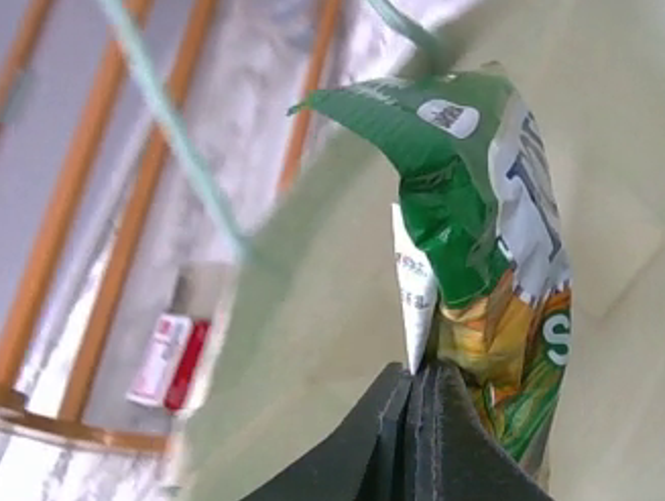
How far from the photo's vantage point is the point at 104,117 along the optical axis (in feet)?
1.736

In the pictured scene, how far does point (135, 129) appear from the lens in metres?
0.739

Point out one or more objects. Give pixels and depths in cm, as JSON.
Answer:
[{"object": "green packet", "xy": [478, 239], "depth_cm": 13.1}]

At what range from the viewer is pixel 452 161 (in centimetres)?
12.8

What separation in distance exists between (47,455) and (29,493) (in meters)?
0.032

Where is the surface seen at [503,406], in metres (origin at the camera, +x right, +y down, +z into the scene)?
(0.032, 0.029, 0.145)

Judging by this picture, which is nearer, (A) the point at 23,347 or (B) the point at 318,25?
(A) the point at 23,347

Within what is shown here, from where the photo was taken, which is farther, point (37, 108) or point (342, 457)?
point (37, 108)

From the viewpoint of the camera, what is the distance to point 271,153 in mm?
669

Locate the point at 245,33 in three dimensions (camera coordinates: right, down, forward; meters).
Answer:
(-0.078, -0.199, 0.762)

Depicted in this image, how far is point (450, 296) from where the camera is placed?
0.131 metres

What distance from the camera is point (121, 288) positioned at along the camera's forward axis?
682 millimetres

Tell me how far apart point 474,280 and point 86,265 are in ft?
2.041

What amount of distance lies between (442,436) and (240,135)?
0.621 meters

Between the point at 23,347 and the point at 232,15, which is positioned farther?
the point at 232,15

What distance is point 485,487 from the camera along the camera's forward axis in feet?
0.273

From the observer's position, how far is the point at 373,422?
0.108m

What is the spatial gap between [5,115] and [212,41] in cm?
23.5
